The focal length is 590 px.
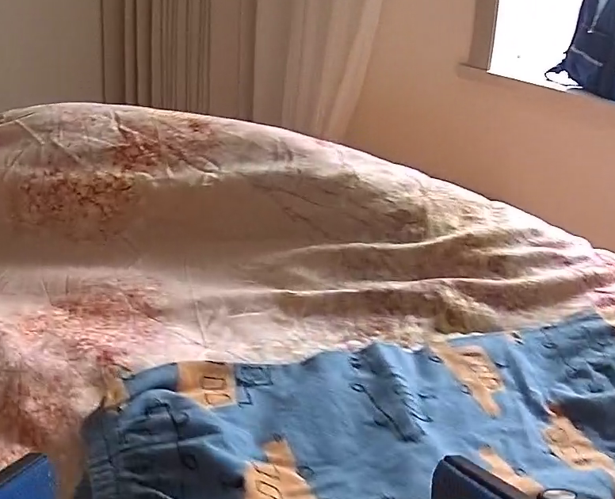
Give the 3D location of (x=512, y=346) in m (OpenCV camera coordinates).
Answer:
(0.179, 0.080, 0.483)

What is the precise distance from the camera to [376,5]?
1653mm

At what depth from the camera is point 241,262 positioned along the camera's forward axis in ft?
1.806

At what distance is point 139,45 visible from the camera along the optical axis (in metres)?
1.964

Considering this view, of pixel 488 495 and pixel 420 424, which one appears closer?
pixel 488 495

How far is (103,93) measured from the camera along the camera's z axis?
2.126m

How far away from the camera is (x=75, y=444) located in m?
0.344

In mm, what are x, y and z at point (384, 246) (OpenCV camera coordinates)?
(74, -3, 563)

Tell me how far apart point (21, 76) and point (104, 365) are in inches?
67.92

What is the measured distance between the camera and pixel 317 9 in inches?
65.07

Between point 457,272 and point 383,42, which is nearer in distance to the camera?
point 457,272

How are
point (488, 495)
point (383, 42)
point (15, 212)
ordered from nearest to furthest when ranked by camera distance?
point (488, 495) < point (15, 212) < point (383, 42)

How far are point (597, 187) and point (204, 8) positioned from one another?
1337mm

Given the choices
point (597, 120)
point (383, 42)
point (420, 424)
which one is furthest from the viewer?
point (383, 42)

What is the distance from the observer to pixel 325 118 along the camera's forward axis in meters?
1.790

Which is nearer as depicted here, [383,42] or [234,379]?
[234,379]

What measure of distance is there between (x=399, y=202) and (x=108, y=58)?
1811 mm

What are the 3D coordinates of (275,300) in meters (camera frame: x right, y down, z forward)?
(-0.028, 0.045, 0.512)

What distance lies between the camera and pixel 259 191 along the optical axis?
577 millimetres

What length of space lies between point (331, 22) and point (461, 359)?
1402 mm

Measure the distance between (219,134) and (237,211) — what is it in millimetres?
100

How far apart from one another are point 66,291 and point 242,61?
1531 millimetres

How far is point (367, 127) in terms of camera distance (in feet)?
6.052
